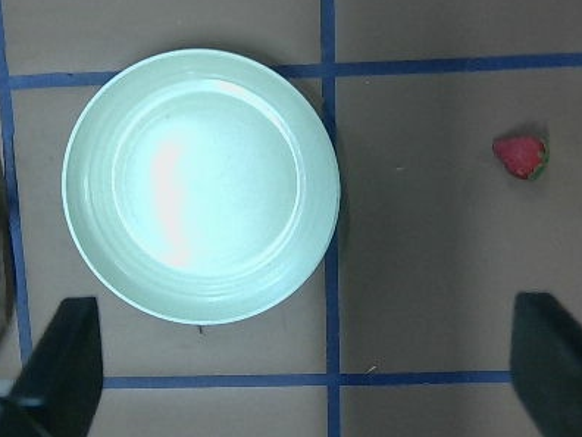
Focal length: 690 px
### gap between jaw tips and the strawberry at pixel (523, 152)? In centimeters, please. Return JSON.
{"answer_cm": 35.9}

